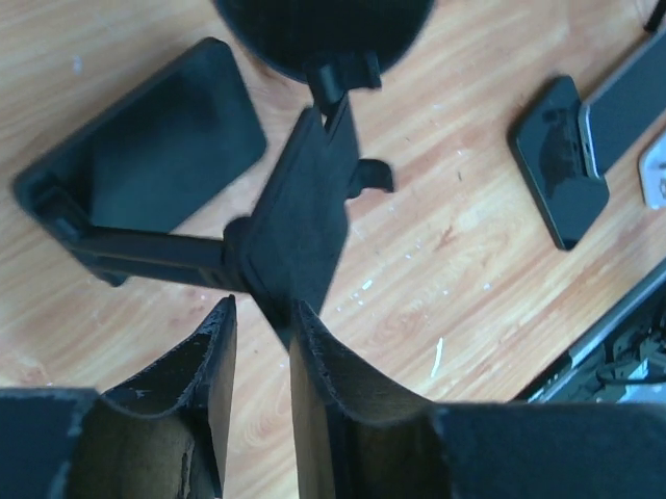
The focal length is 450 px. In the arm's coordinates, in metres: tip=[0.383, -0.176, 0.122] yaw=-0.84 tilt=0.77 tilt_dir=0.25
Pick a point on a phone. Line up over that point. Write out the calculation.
Phone: at (637, 93)
Where the gripper would land: (262, 306)
Offset right in the picture ≈ 0.384 m
Offset up in the picture ≈ 0.103 m
Picture right, in the arm's axes = (cos(yaw), sin(yaw)) = (cos(-0.84), sin(-0.84)) = (0.667, -0.745)
Picture up, in the arm's axes = (-sin(yaw), cos(yaw)) = (0.745, 0.667)
Move = offset right * picture right + offset up * picture up = 0.384 * (0.667, -0.745) + 0.103 * (0.745, 0.667) = (0.333, -0.217) m
New position = tip + move = (0.383, -0.176) + (0.333, -0.217) = (0.716, -0.393) m
Distance to move = sqrt(0.333^2 + (-0.217)^2) = 0.397 m
Lined up before moving (within 0.02 m)? 0.397 >= 0.02, so no
